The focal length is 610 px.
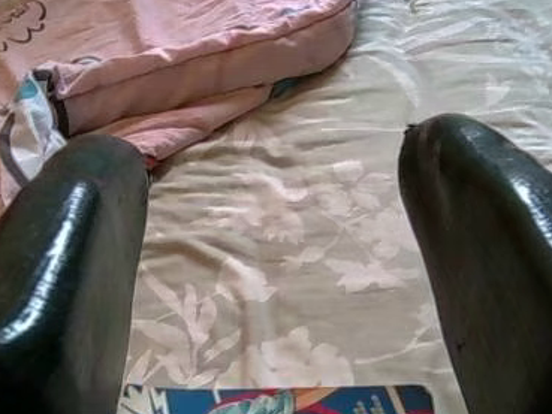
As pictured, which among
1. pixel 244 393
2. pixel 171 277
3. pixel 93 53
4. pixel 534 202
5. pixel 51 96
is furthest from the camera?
pixel 93 53

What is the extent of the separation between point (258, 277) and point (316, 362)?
8.8cm

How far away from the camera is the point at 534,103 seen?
578mm

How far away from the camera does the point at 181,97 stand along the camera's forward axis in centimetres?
59.8

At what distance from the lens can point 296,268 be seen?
0.47 m

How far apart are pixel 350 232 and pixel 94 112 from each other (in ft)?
0.91

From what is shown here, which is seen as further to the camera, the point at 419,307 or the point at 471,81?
the point at 471,81

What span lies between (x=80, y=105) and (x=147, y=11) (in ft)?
0.72

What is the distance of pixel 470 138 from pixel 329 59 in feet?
1.92

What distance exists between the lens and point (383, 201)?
51.2 centimetres

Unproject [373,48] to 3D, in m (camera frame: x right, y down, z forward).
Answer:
(0.106, -0.173, 0.671)

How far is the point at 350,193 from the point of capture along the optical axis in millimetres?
522

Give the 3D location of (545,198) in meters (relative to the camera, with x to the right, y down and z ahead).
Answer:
(0.030, -0.001, 0.068)

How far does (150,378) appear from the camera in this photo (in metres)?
0.41

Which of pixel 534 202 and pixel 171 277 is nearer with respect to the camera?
pixel 534 202

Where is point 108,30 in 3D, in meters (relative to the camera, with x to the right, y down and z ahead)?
(-0.202, -0.210, 0.727)

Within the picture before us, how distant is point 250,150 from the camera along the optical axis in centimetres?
57.6

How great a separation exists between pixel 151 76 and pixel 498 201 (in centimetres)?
55.1

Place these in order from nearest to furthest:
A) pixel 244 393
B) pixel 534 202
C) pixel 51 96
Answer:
pixel 534 202, pixel 244 393, pixel 51 96

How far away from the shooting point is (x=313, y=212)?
1.670 ft

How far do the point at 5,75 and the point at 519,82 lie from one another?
21.84 inches

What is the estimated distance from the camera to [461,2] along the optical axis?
2.352 ft

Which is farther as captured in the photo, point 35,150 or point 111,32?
point 111,32
